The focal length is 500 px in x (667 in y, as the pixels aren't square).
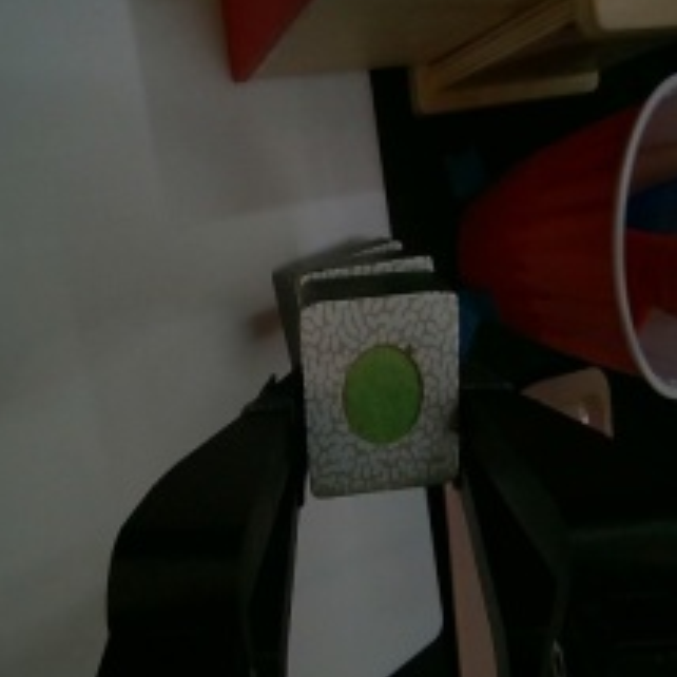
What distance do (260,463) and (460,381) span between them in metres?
0.053

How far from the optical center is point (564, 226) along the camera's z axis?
0.229 metres

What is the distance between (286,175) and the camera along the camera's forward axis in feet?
0.739

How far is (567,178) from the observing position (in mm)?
230

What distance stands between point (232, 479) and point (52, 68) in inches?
6.12

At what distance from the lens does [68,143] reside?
18.3cm

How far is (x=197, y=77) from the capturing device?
0.203m

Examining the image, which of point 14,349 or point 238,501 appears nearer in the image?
point 238,501

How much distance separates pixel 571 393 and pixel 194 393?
253mm

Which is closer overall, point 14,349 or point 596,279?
point 14,349

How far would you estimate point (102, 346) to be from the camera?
0.193 m

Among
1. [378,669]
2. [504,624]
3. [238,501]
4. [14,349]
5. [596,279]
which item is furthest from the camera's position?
[378,669]

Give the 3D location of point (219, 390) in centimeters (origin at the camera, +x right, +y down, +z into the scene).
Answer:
(-5.2, 1.7, 21.8)

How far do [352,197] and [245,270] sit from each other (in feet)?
0.203

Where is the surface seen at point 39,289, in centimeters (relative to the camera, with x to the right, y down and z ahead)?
(-10.9, -1.3, 18.2)

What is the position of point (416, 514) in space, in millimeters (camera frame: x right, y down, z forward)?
(44, 74, 278)

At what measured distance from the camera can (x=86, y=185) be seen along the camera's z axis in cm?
18.7

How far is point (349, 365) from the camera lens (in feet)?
0.382

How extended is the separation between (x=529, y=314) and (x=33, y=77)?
238 millimetres

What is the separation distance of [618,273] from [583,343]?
0.039m

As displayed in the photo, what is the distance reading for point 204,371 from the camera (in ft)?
0.701

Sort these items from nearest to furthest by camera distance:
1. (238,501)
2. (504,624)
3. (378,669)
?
(238,501)
(504,624)
(378,669)

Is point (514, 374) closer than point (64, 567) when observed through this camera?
No
